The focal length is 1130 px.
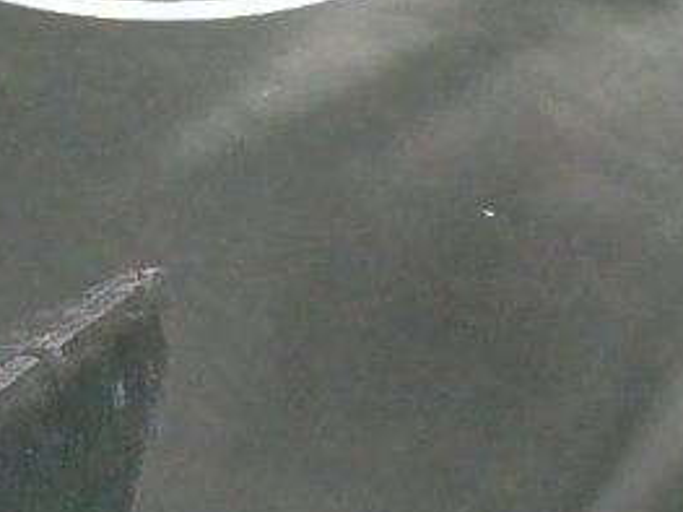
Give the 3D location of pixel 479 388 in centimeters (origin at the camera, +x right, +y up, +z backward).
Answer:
(3.6, -3.3, -28.4)

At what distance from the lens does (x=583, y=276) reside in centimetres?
27.5

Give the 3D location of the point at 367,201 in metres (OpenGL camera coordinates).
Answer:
(0.007, 0.013, -0.275)

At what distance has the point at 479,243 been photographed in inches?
10.83

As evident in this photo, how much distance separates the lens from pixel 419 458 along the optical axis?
0.290 meters

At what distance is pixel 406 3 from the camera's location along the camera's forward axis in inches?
10.31

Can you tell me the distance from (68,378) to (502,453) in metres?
0.181

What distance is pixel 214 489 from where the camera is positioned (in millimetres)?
297

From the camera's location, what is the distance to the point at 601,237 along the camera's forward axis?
10.72 inches

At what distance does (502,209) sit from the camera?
0.272 m

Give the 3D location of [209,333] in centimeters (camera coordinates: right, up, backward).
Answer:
(-3.1, -1.9, -28.6)

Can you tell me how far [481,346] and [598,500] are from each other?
0.052 meters

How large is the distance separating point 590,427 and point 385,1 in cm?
11.9

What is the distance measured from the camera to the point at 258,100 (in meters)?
0.271

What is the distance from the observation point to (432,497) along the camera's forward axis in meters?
0.293
